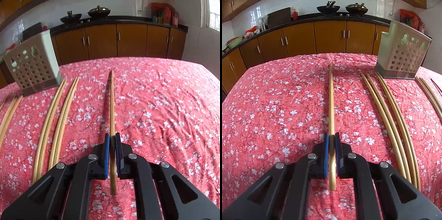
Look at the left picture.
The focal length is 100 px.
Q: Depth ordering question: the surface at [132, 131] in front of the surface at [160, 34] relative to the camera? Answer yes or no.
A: yes
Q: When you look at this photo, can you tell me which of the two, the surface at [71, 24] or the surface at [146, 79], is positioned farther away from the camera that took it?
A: The surface at [71, 24] sits farther back.
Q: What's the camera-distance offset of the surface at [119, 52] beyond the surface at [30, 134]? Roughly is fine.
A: 1100 millimetres, approximately.
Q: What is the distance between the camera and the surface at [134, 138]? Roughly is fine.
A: Roughly 139 millimetres.
